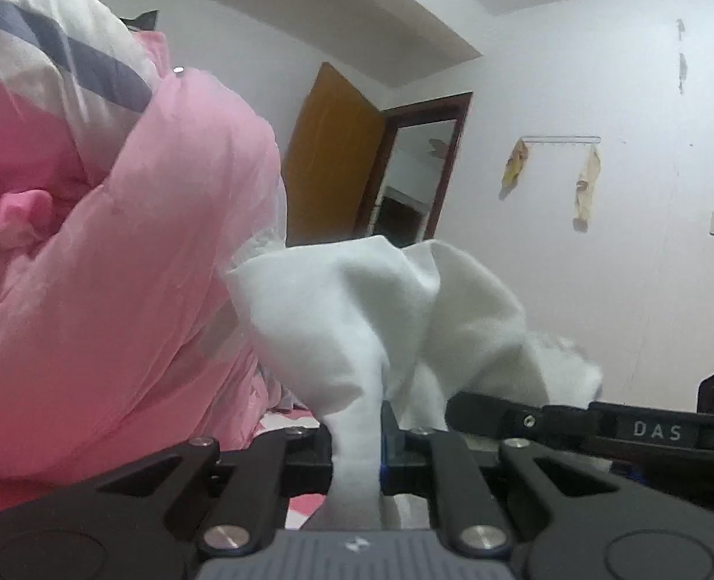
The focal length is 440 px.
Operator: Distance from point (658,520) to point (463,44)? (Unit: centimetres)
Robot: About 290.3 centimetres, straight-line.
Operator: Estimate depth: point (545,278). (Unit: centimetres)
Robot: 162.3 centimetres from the camera.
Operator: Compared with point (381,120), is point (25,346) farther from the camera? (yes/no)
Robot: No
Operator: Point (9,383) or point (463,44), which one's closer?
Robot: Point (9,383) is closer to the camera.
